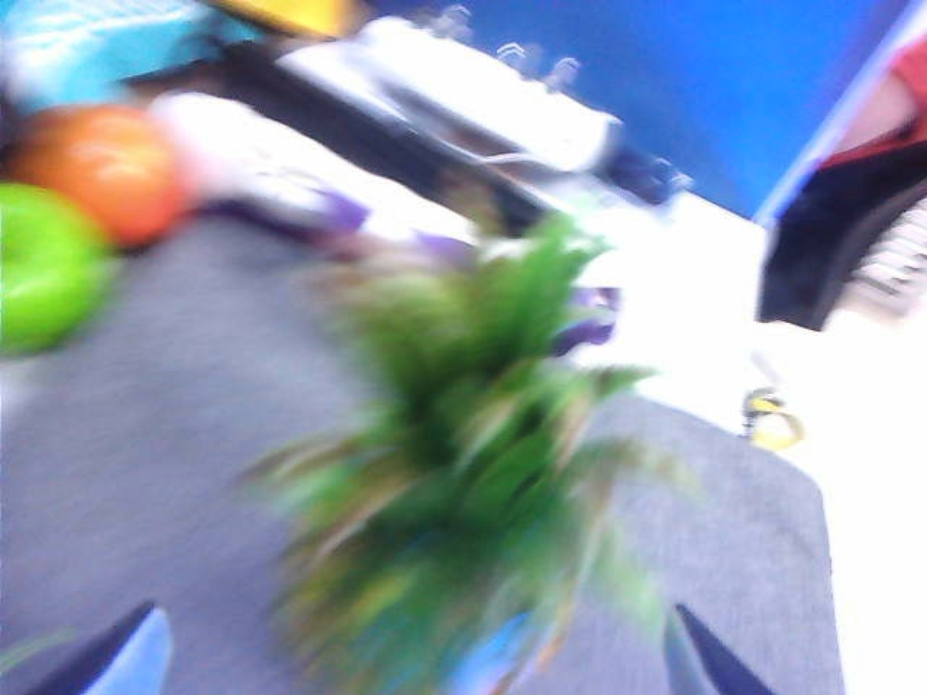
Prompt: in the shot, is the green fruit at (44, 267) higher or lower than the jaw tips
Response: higher

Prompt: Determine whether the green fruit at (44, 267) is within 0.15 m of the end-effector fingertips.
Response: no

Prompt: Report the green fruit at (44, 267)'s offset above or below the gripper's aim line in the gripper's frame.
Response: down: 0.033 m

